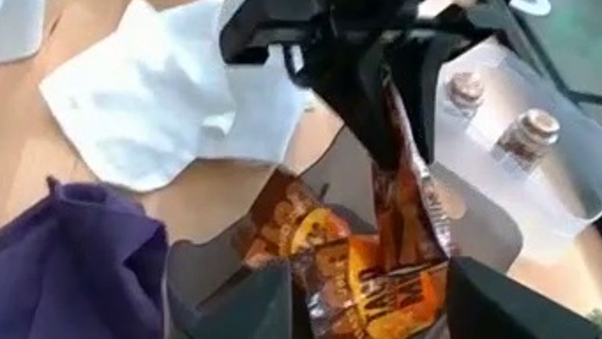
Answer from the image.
Does the TCP fall short of the white cloth at (154, 106) after 80 cm along its heading?
no
What lateral offset do the fingertips have to make up to be aligned with the white cloth at (154, 106)? A rough figure will do.
13 cm left
